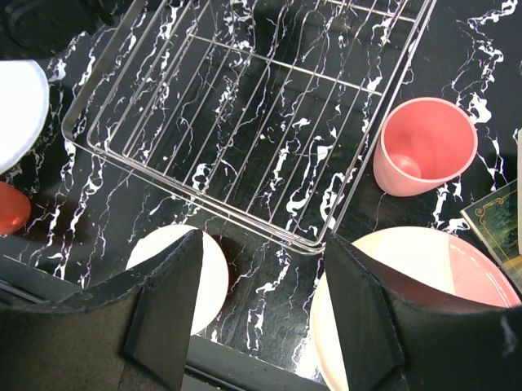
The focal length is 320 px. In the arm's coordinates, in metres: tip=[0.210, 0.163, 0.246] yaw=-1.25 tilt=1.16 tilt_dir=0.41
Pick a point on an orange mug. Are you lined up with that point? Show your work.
Orange mug: pixel (15, 205)
Where the gripper would land if lowered straight down: (305, 269)
Error right in the image: about -0.383 m
Error up in the image: about 0.088 m
Image right, in the arm's axes = (cos(yaw), sin(yaw)) = (cos(-1.25), sin(-1.25)) = (0.315, -0.949)
Image up, in the arm's axes = (-sin(yaw), cos(yaw)) = (0.949, 0.315)
Move = error right * image right + error up * image up = -0.383 * (0.315, -0.949) + 0.088 * (0.949, 0.315) = (-0.037, 0.391) m
Goal = tip + move = (0.210, 0.163) + (-0.037, 0.391) = (0.173, 0.554) m
Length of the move = sqrt((-0.037)^2 + 0.391^2) = 0.393 m
Lined up (within 0.02 m)? 0.393 >= 0.02, so no
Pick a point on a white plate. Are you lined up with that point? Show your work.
White plate: pixel (213, 289)
Where the gripper would land if lowered straight down: (305, 269)
Error right in the image: about -0.093 m
Error up in the image: about -0.022 m
Image right, in the arm's axes = (cos(yaw), sin(yaw)) = (cos(-1.25), sin(-1.25)) = (0.315, -0.949)
Image up, in the arm's axes = (-sin(yaw), cos(yaw)) = (0.949, 0.315)
Move = error right * image right + error up * image up = -0.093 * (0.315, -0.949) + (-0.022) * (0.949, 0.315) = (-0.050, 0.081) m
Goal = tip + move = (0.210, 0.163) + (-0.050, 0.081) = (0.160, 0.244) m
Length of the move = sqrt((-0.050)^2 + 0.081^2) = 0.095 m
Lined up (within 0.02 m)? 0.095 >= 0.02, so no
